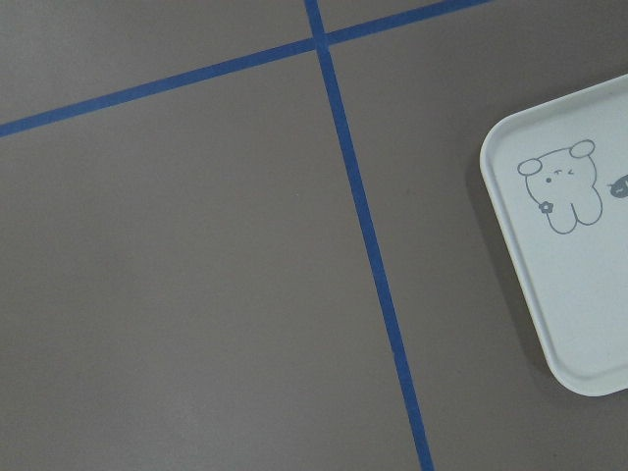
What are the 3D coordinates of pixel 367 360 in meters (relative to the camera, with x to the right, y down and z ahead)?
(0.042, 0.097, 0.362)

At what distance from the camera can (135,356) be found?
1.224ft

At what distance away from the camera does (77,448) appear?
37.8 cm

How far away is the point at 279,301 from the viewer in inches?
14.37

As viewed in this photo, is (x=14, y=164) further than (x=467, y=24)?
Yes

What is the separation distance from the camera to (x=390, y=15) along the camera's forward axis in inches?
13.94

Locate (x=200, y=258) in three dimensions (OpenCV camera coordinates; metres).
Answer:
(-0.092, 0.016, 0.368)

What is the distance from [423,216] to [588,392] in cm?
18.1

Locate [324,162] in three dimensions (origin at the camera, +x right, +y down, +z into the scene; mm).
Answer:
(8, -60, 360)

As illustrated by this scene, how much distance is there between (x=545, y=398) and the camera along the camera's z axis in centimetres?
35.4

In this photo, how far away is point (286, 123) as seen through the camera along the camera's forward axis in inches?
14.22

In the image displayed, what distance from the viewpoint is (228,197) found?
36.5cm

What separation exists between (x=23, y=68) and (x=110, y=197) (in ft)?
0.43

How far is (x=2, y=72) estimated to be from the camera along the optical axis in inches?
14.72

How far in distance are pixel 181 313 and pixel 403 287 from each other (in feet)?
0.59

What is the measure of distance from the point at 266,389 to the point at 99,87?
279 mm

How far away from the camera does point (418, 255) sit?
1.172 feet

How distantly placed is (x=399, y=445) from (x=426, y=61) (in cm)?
30.3

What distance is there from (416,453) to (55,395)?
0.30 meters
